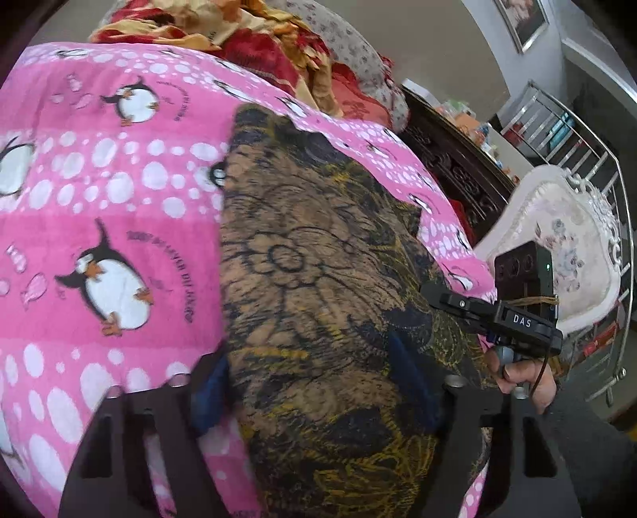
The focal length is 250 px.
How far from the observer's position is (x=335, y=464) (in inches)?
2.97

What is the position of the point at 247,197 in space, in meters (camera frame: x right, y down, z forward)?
(-0.039, -0.038, 0.126)

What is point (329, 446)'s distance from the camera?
0.257 ft

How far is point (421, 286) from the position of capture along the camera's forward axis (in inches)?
7.67

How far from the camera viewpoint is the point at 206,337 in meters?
0.101

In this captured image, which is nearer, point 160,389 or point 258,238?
point 160,389

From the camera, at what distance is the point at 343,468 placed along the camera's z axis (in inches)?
2.94

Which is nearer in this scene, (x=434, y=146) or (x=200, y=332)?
(x=200, y=332)

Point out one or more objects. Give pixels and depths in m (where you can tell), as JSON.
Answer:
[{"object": "pink blanket", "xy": [100, 191]}, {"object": "brown floral garment", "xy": [319, 279], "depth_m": 0.117}]

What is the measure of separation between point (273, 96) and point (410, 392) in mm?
363

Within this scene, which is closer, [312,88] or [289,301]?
[289,301]

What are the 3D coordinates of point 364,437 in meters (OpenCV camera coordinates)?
(0.019, 0.072, 0.084)

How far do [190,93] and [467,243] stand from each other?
476 millimetres

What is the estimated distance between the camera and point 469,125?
113.3 centimetres

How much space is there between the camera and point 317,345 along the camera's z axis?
9.7cm

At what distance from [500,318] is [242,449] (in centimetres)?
19.6

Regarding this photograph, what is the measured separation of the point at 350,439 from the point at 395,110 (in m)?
1.204

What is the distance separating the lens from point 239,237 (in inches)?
4.40
